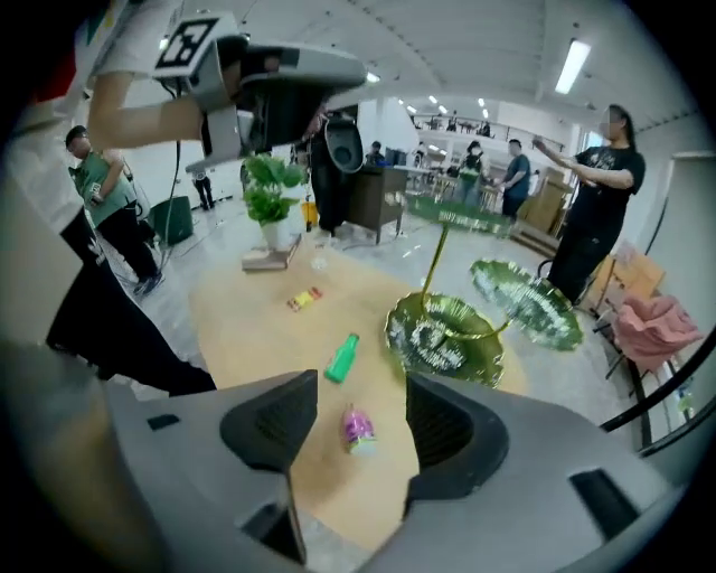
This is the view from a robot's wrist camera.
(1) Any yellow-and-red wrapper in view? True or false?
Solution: true
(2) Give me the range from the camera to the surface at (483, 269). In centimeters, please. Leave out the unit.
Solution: 24.0
